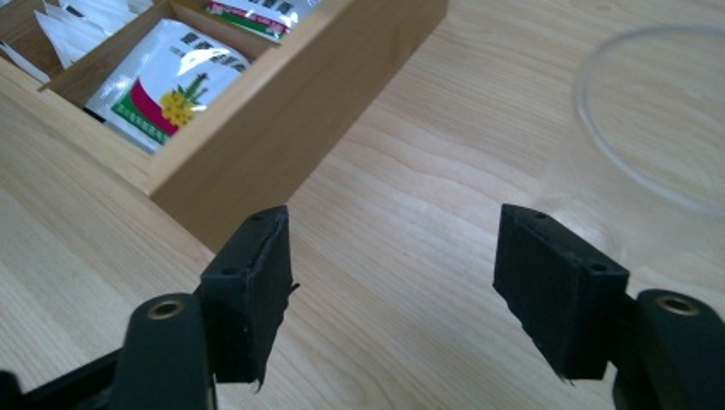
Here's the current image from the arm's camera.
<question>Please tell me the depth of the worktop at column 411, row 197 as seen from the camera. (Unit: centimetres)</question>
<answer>20.1 cm</answer>
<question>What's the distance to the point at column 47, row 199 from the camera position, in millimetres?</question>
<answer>216 mm</answer>
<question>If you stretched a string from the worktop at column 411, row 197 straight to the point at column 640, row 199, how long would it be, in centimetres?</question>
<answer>11.9 cm</answer>
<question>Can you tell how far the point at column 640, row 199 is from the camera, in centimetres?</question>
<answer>19.2 cm</answer>
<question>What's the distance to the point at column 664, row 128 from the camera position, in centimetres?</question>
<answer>21.1 cm</answer>
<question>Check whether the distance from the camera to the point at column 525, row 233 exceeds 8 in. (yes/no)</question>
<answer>no</answer>
